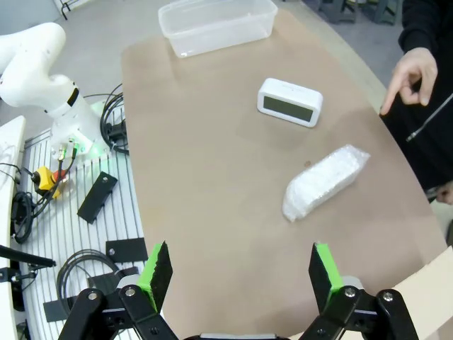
[request] Give an estimate of the overall length of the clock located at 285,100. In cm, please.
[reply] 13.4 centimetres
[request] The clock located at 285,100 — depth (cm)?
[reply] 50.5 centimetres
